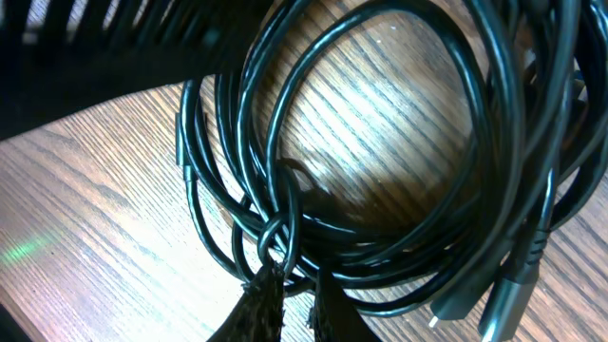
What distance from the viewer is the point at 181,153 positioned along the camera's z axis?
0.136 metres

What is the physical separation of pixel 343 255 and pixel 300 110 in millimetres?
57

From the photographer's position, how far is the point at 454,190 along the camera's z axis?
9.8 cm

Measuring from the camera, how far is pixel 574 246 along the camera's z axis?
3.76 inches

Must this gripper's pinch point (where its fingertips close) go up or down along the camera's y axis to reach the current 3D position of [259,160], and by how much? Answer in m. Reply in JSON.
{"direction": "up", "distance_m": 0.039}

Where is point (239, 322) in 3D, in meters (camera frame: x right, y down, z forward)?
(-0.012, 0.030, 0.061)

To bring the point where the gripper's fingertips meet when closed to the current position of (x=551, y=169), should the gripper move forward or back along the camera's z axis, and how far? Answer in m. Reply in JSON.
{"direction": "back", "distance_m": 0.019}

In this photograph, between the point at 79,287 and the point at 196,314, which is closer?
the point at 196,314

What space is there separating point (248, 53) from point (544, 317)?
0.455 ft

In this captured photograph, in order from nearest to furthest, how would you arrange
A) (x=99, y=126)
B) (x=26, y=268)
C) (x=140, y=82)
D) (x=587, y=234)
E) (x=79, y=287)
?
(x=140, y=82) → (x=587, y=234) → (x=99, y=126) → (x=79, y=287) → (x=26, y=268)

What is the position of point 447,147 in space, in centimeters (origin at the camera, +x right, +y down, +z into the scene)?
(4.9, -0.7, 10.2)

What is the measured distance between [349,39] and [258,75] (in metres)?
0.034

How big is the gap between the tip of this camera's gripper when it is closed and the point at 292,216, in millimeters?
26

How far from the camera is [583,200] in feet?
0.276

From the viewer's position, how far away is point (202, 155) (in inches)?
5.08

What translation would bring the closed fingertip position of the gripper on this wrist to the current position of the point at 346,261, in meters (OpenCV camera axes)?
(0.017, -0.001, 0.019)

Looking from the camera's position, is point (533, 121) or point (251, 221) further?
point (251, 221)

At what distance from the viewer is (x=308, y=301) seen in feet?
0.459

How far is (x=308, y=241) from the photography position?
0.121 metres

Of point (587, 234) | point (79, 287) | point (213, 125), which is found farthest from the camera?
point (79, 287)

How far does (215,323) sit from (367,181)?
11.9cm

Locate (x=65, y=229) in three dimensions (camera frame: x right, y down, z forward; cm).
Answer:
(-15.5, 3.9, 20.0)

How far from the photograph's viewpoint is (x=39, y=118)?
0.055 meters

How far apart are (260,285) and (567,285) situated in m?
0.099

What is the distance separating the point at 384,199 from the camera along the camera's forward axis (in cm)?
11.5

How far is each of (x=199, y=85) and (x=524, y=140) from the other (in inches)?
4.36

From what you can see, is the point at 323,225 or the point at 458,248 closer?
the point at 458,248
